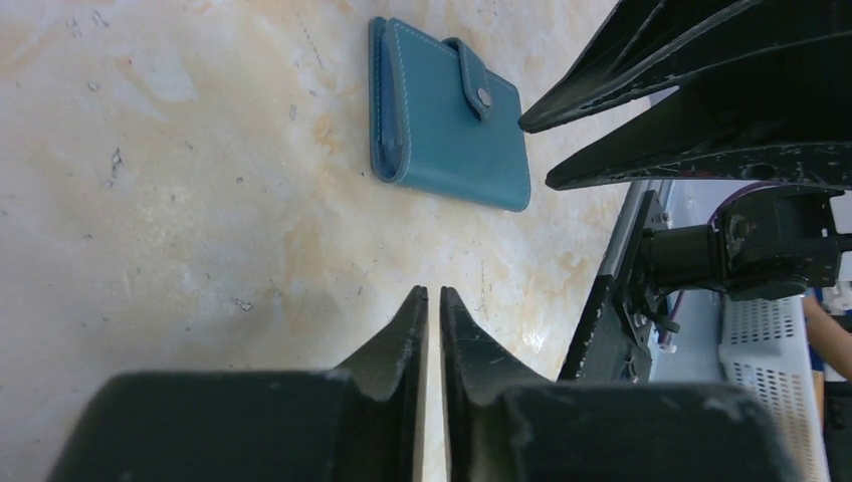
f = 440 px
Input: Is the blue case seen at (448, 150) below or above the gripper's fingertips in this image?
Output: above
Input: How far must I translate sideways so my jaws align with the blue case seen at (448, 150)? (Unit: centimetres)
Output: 0.7 centimetres right
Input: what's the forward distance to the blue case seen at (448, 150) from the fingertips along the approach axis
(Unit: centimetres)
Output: 7.4 centimetres
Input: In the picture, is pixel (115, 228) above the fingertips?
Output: yes
